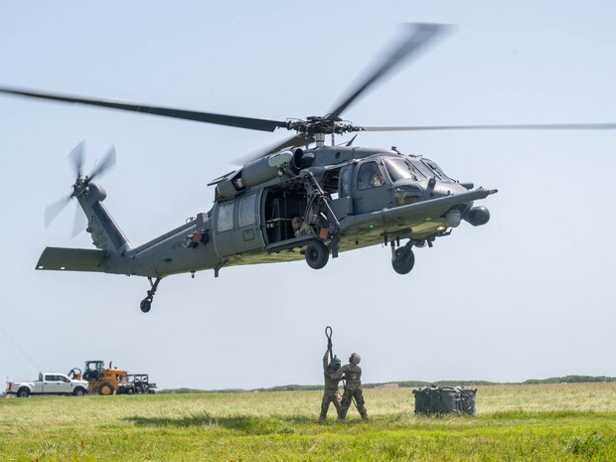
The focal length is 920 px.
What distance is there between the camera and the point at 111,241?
3010 centimetres

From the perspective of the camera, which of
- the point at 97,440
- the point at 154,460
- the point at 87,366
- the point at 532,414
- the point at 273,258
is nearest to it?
the point at 154,460

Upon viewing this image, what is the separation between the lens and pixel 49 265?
28.4m

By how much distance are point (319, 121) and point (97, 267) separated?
33.9 ft

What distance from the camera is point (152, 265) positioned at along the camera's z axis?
92.2 ft

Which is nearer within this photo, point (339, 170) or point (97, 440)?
point (97, 440)

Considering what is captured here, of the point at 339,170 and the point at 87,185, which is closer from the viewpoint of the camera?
the point at 339,170

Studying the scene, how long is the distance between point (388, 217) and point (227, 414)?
692cm

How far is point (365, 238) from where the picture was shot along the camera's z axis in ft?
76.2

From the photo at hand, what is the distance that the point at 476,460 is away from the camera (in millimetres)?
13586

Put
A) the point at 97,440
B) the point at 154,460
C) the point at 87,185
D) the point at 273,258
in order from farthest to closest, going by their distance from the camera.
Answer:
the point at 87,185 > the point at 273,258 > the point at 97,440 > the point at 154,460

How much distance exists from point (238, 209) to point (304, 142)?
2.50 metres

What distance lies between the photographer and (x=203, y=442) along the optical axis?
16944mm

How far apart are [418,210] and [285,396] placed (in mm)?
13221

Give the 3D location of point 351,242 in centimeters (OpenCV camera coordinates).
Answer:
(110, 30, 2343)

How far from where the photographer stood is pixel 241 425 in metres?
20.0

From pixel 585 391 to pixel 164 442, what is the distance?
16.3 meters

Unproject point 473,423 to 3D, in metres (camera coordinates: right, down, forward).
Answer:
(3.42, 3.99, 19.07)

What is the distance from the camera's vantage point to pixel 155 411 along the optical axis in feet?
83.9

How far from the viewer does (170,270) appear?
27.5 metres

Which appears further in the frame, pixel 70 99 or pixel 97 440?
pixel 70 99

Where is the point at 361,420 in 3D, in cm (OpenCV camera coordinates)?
(118, 420, 2040)

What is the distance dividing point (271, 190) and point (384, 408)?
6600 millimetres
